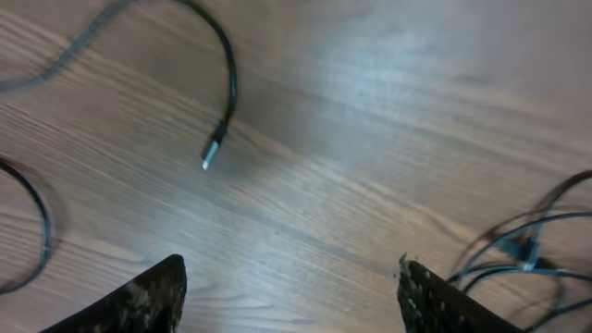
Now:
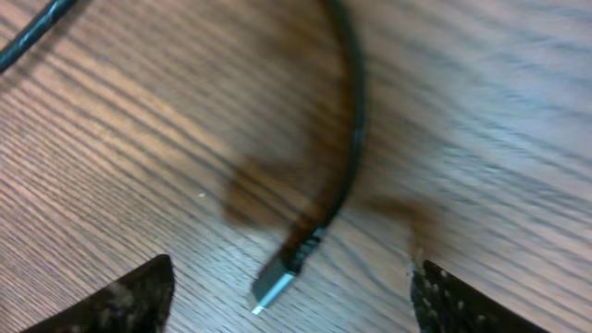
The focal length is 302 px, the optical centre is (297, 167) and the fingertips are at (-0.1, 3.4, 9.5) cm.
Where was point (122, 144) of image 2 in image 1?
[126, 99]
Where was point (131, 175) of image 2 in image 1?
[132, 113]
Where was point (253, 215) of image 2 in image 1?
[196, 124]
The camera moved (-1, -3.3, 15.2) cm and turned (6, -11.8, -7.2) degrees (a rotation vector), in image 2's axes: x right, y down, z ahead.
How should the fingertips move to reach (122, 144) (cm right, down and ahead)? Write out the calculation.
Same point in image 1: (126, 99)
Lens distortion: small
Without the rotation = (126, 99) rotated by (-6, 11.8, 7.2) degrees = (210, 121)
Disparity in x = 210 - 122 = 88 px
Pixels from centre = 210 - 297 = -87 px
Depth = (focal length × move right - pixels from centre × move ahead) / disparity = (302 × (-1) - (-87) × 15.2) / 88 = (-302 - (-1322.4)) / 88 = 1020.4 / 88 = 11.6 cm
Right of the camera = (x - centre x) × depth / focal length = (122 - 297) × 11.6 / 302 = -6.7 cm
Down from the camera = (y - centre y) × depth / focal length = (144 - 167) × 11.6 / 302 = -0.9 cm
Offset = (right, down, depth) - fingertips = (-6.7, -0.9, 11.6) - (-0.1, 3.4, 9.5) = (-6.6, -4.3, 2.1) cm
Between the fingers? no
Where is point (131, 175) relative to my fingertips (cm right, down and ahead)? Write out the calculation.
Same point in image 1: (132, 113)
Lens distortion: small
Without the rotation = (132, 113) rotated by (-6, 11.8, 7.2) degrees = (212, 134)
Disparity in x = 212 - 131 = 81 px
Pixels from centre = 212 - 297 = -85 px
Depth = (focal length × move right - pixels from centre × move ahead) / disparity = (302 × (-1) - (-85) × 15.2) / 81 = (-302 - (-1292)) / 81 = 990 / 81 = 12.2 cm
Right of the camera = (x - centre x) × depth / focal length = (131 - 297) × 12.2 / 302 = -6.7 cm
Down from the camera = (y - centre y) × depth / focal length = (175 - 167) × 12.2 / 302 = 0.3 cm
Offset = (right, down, depth) - fingertips = (-6.7, 0.3, 12.2) - (-0.1, 3.4, 9.5) = (-6.6, -3.1, 2.7) cm
Between the fingers? no
